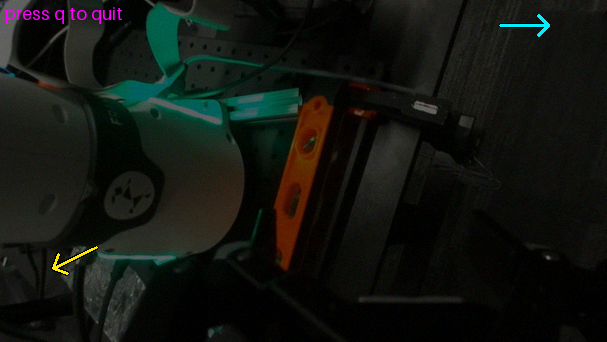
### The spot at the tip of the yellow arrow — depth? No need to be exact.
Approximately 57 centimetres.

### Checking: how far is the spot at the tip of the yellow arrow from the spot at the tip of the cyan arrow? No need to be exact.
Approximately 121 centimetres.

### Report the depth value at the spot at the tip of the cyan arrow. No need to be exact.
Approximately 89 centimetres.

